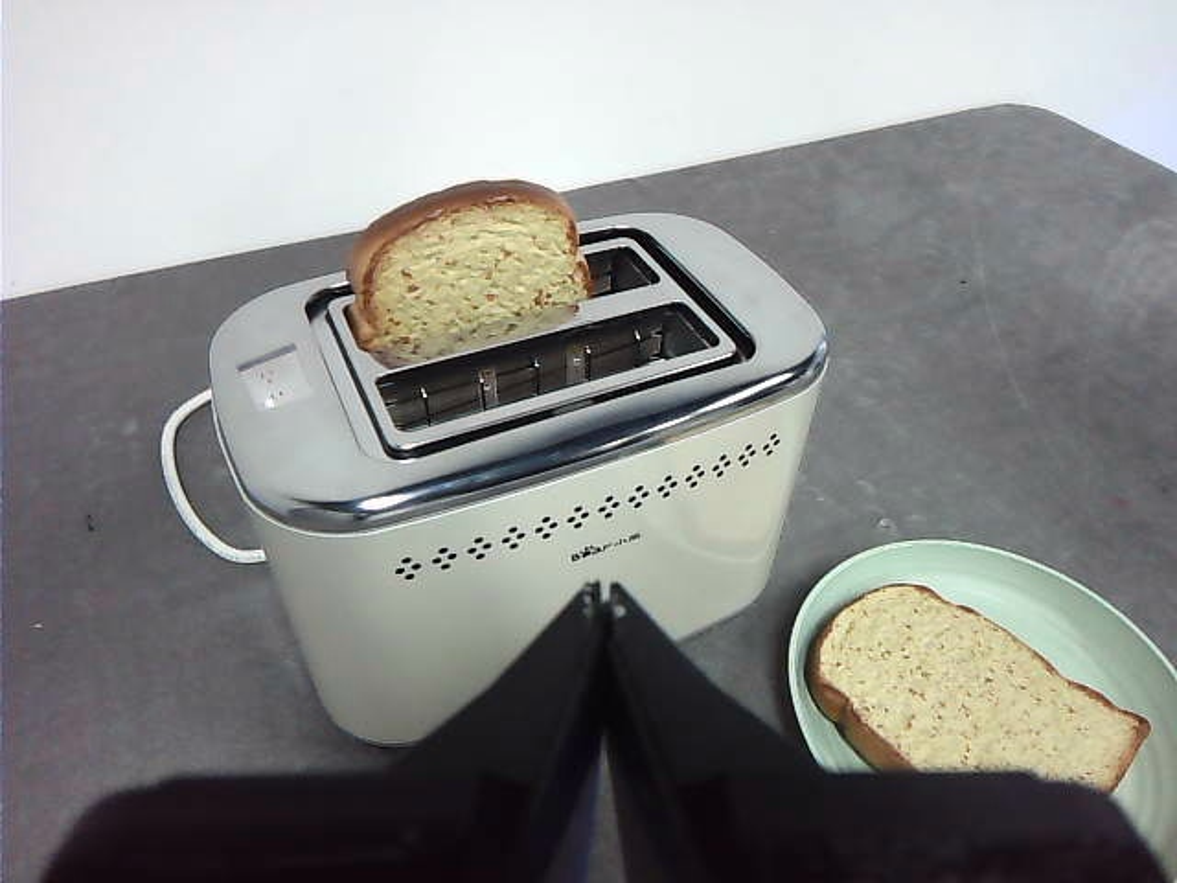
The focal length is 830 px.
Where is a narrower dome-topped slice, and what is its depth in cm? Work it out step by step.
Location: (469, 275)
Endpoints: (354, 295), (579, 238)
Apparent span = √((579 − 354)² + (295 − 238)²) = 232 px
Physical span ≈ 9.9 cm
Distance from the camera = focal length × physical span ÷ apparent span = 830 × 9.9 ÷ 232 = 35.4 cm
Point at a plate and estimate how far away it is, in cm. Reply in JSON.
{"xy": [1039, 580], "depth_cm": 46.3}
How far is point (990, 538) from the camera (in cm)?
51.4
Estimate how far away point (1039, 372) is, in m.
0.631
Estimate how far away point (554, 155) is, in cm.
80.3
